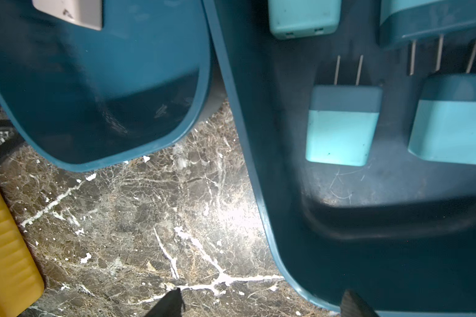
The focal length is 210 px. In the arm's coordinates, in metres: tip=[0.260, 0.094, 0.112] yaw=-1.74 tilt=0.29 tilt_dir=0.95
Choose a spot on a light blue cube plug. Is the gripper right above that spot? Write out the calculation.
Light blue cube plug: pixel (471, 108)
Spot straight below the gripper: (275, 248)
Gap right in the picture: about 0.099 m
Gap up in the picture: about 0.078 m
Picture right, in the arm's axes = (cos(yaw), sin(yaw)) = (cos(-1.74), sin(-1.74)) = (-0.168, -0.986)
Picture up, in the arm's axes = (-sin(yaw), cos(yaw)) = (0.986, -0.168)
Move = gap right * picture right + gap up * picture up = 0.099 * (-0.168, -0.986) + 0.078 * (0.986, -0.168) = (0.060, -0.111) m
New position = tip + move = (0.260, 0.094) + (0.060, -0.111) = (0.320, -0.017) m
Length of the move = sqrt(0.060^2 + (-0.111)^2) = 0.126 m
Lined up (within 0.02 m)? 0.126 >= 0.02, so no
